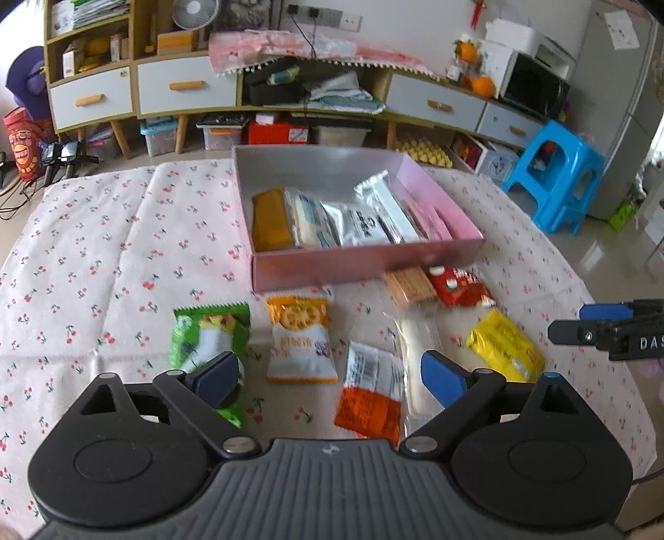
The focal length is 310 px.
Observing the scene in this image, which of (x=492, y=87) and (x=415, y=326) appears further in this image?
(x=492, y=87)

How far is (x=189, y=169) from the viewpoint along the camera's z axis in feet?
1.226

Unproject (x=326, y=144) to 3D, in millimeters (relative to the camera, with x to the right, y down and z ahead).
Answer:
(-11, -551, 1150)

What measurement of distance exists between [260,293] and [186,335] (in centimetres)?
9.1

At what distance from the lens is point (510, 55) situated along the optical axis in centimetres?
85.6

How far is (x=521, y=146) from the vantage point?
1.237 m

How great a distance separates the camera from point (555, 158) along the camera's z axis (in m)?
1.174

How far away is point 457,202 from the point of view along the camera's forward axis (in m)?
0.445

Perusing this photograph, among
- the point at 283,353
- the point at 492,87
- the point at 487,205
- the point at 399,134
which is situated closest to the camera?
the point at 283,353

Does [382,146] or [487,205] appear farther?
[382,146]

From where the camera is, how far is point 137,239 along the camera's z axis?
277 mm

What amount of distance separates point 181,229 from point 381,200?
0.225m

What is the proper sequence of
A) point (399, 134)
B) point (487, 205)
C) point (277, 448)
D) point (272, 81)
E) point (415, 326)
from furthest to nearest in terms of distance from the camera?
point (399, 134), point (272, 81), point (487, 205), point (415, 326), point (277, 448)

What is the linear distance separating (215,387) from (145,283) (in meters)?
0.192

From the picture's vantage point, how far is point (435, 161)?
1255 mm

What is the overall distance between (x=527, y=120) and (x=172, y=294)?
1609 mm

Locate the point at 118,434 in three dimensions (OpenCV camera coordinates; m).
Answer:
(-0.049, 0.036, 0.053)

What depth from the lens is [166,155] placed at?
1.009 meters

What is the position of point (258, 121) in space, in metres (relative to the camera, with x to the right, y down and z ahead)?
(-0.260, -0.590, 1.009)

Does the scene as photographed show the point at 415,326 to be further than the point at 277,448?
Yes

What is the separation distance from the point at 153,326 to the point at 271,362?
10.4 cm

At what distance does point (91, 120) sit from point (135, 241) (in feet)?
3.280

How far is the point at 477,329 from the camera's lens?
256 mm
